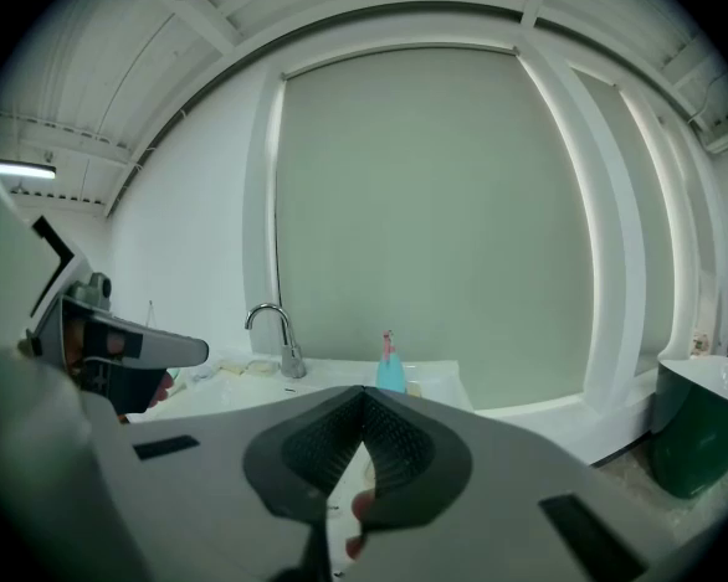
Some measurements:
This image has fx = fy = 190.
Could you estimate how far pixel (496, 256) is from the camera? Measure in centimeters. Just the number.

63.3

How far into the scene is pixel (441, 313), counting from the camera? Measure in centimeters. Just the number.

69.6

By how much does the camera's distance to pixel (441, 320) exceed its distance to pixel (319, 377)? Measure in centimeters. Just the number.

13.8

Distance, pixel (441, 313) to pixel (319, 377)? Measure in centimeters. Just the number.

50.4

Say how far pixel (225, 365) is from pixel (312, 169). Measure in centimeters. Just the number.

93.8

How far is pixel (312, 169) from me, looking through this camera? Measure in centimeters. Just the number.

78.5

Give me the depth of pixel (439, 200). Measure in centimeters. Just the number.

67.0

